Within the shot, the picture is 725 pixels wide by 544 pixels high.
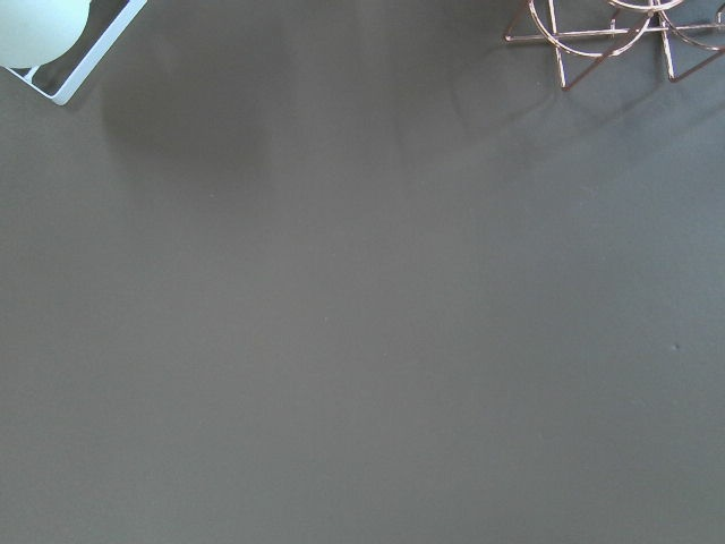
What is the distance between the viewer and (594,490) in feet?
1.287

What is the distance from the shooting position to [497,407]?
392mm

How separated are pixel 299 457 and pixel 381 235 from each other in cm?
17.3

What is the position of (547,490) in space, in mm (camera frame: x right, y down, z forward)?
(137, 159, 390)

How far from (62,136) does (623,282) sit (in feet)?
1.419

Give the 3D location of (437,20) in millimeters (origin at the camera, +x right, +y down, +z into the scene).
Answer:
(57, -195, 405)

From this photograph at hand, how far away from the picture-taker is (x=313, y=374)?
386 mm

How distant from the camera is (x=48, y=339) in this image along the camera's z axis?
377 mm

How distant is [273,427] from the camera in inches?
15.05

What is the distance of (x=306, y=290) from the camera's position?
1.275 feet

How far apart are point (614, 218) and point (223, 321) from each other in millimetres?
305

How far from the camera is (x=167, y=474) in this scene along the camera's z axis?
0.377 meters

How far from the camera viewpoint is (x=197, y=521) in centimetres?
37.6

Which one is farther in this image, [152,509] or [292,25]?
[292,25]

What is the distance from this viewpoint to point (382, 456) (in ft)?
1.264

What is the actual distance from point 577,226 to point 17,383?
426mm

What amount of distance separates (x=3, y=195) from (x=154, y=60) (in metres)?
0.147

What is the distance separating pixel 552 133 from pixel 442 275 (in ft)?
0.459

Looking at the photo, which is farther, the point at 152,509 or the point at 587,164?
the point at 587,164

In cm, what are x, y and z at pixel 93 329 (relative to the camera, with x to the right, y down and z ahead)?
(-19.4, 3.9, 37.9)
